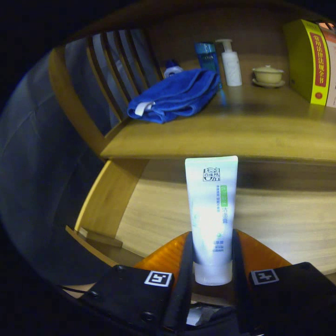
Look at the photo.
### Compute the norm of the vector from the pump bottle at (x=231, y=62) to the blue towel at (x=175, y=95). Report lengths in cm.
22.2 cm.

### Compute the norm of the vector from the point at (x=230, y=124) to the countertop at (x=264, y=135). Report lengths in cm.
6.3 cm.

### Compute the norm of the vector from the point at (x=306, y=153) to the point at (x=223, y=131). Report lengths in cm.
13.0 cm.

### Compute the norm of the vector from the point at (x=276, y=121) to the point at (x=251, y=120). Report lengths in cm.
4.4 cm.

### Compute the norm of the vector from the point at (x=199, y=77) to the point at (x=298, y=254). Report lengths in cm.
45.4 cm.

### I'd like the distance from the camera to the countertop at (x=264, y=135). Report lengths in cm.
17.6 cm.

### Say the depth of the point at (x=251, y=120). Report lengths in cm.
21.0 cm.

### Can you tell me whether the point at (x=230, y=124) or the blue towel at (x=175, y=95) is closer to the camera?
The point at (x=230, y=124).

